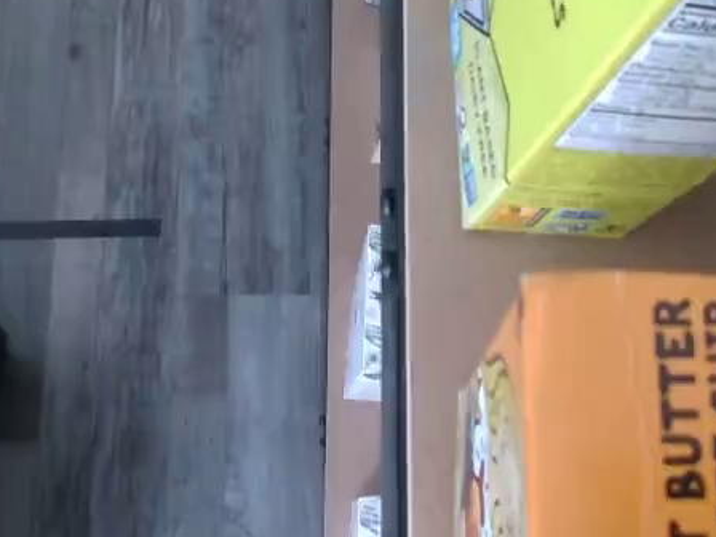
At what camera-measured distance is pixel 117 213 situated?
3.332 feet

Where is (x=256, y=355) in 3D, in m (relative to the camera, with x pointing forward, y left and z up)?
(0.984, 0.102, -0.088)

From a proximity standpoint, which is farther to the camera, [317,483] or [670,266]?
[317,483]

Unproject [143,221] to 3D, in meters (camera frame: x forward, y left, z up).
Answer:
(1.014, 0.220, 0.049)

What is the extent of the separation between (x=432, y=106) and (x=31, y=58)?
2.842ft

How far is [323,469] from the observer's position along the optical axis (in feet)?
3.139

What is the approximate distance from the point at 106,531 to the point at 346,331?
0.960 ft

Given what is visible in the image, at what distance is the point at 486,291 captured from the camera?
276 mm

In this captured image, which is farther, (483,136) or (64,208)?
(64,208)

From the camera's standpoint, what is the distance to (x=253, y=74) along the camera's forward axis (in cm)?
106.1

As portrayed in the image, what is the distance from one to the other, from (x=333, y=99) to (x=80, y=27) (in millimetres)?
300

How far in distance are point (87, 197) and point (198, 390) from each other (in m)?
0.233

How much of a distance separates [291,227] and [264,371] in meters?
0.153

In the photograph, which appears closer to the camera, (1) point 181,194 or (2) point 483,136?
(2) point 483,136

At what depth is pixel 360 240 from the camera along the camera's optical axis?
0.938 meters

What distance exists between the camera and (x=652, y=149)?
211mm

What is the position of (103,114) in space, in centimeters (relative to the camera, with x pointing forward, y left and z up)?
(104.2, 26.8, 16.3)

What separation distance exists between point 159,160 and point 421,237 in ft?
2.599

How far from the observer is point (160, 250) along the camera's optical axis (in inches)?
39.66

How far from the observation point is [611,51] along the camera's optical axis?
0.556 feet

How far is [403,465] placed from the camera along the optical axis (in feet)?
0.909
